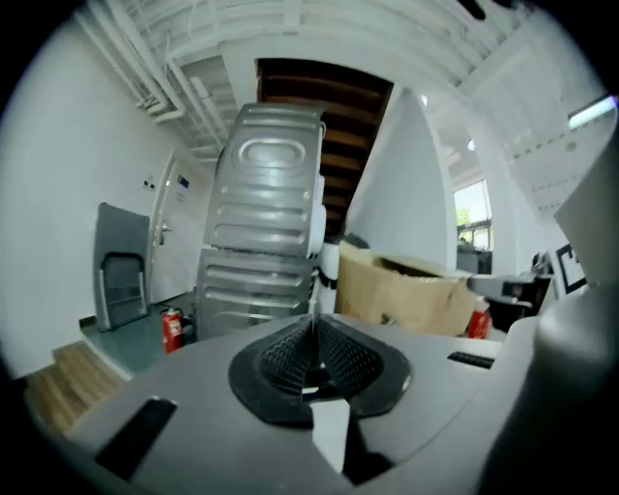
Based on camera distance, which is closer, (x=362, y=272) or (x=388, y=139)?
(x=362, y=272)

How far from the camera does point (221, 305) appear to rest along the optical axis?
54.9cm

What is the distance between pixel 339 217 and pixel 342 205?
0.805ft

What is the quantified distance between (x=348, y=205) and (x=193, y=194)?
253.2 centimetres

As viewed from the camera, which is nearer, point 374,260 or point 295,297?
point 295,297

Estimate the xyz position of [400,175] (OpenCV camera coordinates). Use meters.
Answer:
(0.819, -0.642, 1.135)

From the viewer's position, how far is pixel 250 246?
58.7cm

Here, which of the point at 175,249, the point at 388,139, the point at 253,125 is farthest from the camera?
the point at 175,249

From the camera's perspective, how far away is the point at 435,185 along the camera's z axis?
2.506 ft

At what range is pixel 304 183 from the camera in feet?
2.083

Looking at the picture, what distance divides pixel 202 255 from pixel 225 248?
115 millimetres

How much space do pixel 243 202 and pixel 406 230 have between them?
1.164 metres

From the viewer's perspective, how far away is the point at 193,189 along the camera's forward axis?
6.418 feet

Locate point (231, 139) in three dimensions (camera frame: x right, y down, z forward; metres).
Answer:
(-0.402, -0.537, 0.588)

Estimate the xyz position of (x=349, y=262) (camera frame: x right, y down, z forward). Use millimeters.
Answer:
(180, 80, 669)

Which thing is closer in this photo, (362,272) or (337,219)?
(362,272)

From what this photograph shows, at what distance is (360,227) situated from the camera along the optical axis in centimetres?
196.3

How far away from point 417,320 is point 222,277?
2.439 ft

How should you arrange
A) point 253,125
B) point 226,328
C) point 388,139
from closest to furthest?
point 226,328, point 253,125, point 388,139

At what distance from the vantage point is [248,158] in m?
0.597

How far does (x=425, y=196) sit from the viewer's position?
86.5 cm

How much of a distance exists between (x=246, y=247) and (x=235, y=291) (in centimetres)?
19.2

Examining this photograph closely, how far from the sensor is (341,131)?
4.414 feet
